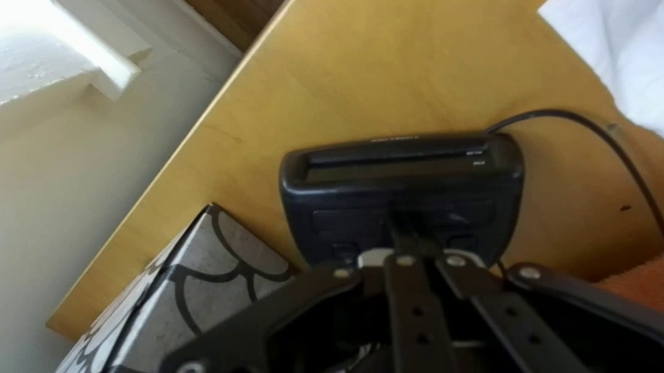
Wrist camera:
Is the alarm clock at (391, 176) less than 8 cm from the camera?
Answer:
No.
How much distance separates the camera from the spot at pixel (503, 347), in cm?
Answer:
8.8 cm.
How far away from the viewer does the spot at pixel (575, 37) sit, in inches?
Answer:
6.9 in.
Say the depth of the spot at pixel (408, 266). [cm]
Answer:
12.4 cm.
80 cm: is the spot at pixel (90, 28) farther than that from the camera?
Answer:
No.
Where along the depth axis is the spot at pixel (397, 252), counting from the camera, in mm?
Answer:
134 mm.
